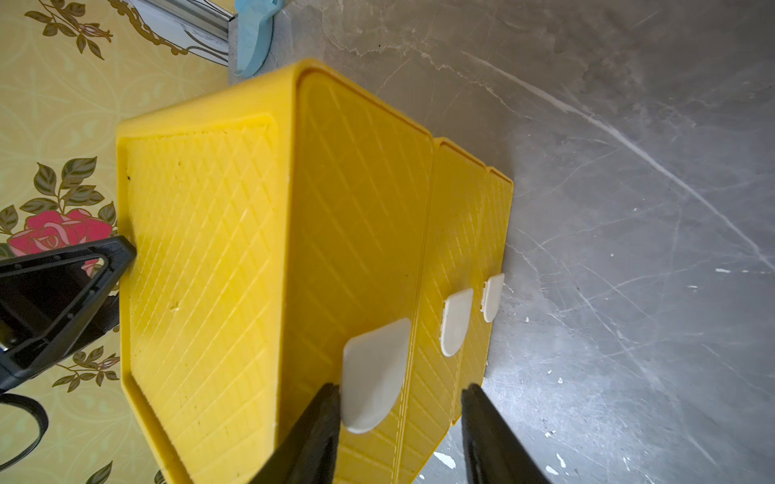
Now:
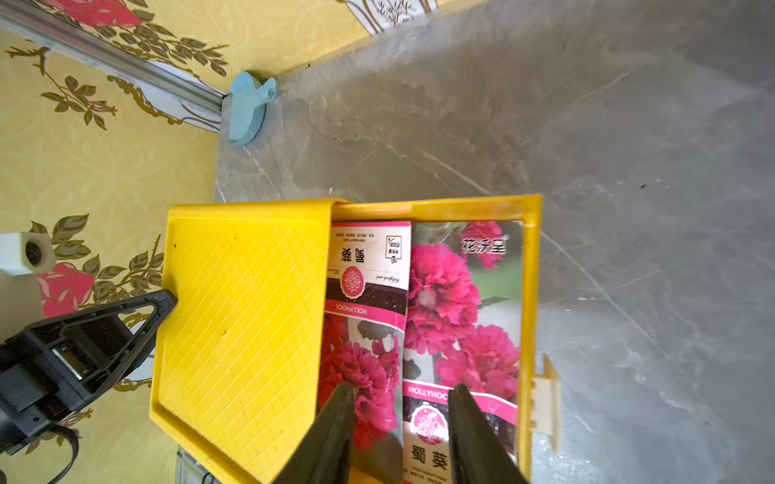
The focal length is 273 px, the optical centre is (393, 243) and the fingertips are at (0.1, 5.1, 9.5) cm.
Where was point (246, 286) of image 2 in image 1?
[194, 239]
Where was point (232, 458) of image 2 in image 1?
[190, 476]
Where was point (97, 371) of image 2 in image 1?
[30, 340]
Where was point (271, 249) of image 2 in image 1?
[218, 179]
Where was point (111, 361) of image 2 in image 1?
[49, 327]
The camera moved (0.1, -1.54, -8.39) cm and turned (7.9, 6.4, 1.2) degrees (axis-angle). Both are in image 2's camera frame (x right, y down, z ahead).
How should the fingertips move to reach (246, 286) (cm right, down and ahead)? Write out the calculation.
Match in image 1: (194, 239)
Lens distortion: small
Corrected for the turn = (194, 239) rotated by (-7.9, -6.4, -1.2) degrees = (141, 283)
Disparity in x = 141 - 246 = -105 px
Pixels from centre = 141 - 393 = -252 px
Depth = (focal length * move right - pixels from centre * move ahead) / disparity = (273 * 0.1 - (-252) * (-8.39)) / (-105) = (27.3 - 2114.28) / (-105) = -2086.98 / (-105) = 19.9 cm
Right of the camera: about -10.8 cm
Down from the camera: about 2.9 cm
Offset = (right, down, depth) - fingertips = (-10.8, 2.9, 19.9) - (0.1, 5.1, 9.5) = (-10.9, -2.2, 10.4) cm
Would closing now pinch that exact spot? no
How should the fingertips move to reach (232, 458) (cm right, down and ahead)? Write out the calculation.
Match in image 1: (190, 476)
Lens distortion: small
Corrected for the turn = (190, 476) rotated by (-7.9, -6.4, -1.2) degrees = (106, 589)
Disparity in y = 589 - 458 = 131 px
Pixels from centre = 589 - 243 = 346 px
Depth = (focal length * move down - pixels from centre * move ahead) / disparity = (273 * (-1.54) - 346 * (-8.39)) / 131 = (-420.42 - (-2902.94)) / 131 = 2482.52 / 131 = 19.0 cm
Right of the camera: about -11.3 cm
Down from the camera: about 14.1 cm
Offset = (right, down, depth) - fingertips = (-11.3, 14.1, 19.0) - (0.1, 5.1, 9.5) = (-11.4, 9.0, 9.5) cm
Would closing now pinch that exact spot? no
